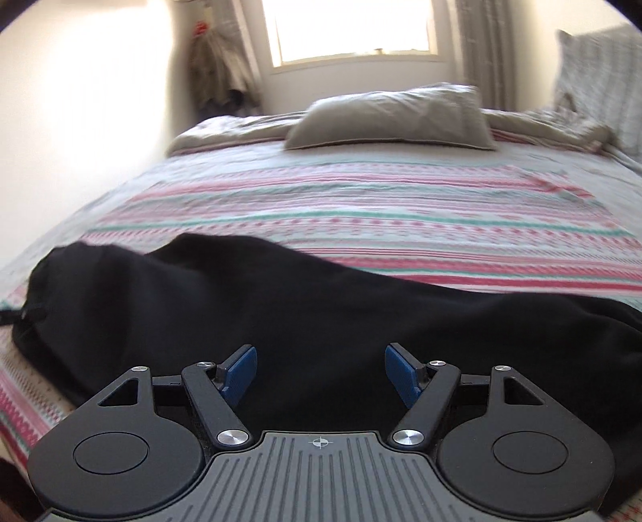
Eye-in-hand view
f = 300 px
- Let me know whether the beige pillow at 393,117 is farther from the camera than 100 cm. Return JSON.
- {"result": false}
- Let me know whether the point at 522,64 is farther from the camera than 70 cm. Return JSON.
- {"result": true}
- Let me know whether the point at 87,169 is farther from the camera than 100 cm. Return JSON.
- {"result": true}
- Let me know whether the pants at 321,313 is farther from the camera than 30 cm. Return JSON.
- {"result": false}
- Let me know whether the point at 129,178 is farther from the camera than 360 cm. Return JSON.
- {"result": false}
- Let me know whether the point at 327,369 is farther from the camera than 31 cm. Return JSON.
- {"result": false}
